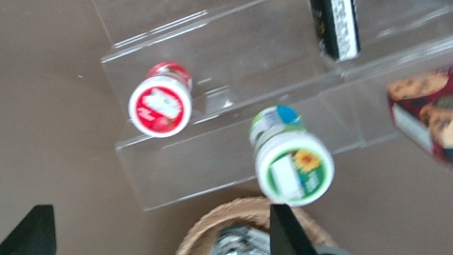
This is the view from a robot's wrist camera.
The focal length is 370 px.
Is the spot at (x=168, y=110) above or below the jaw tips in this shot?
In the shot, the spot at (x=168, y=110) is above the jaw tips.
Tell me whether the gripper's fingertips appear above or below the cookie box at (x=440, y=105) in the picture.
In the picture, the gripper's fingertips are below the cookie box at (x=440, y=105).
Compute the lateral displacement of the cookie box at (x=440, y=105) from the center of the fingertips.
Roughly 7.9 inches to the right for the cookie box.
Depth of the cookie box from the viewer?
The camera is 10.8 inches from the cookie box.
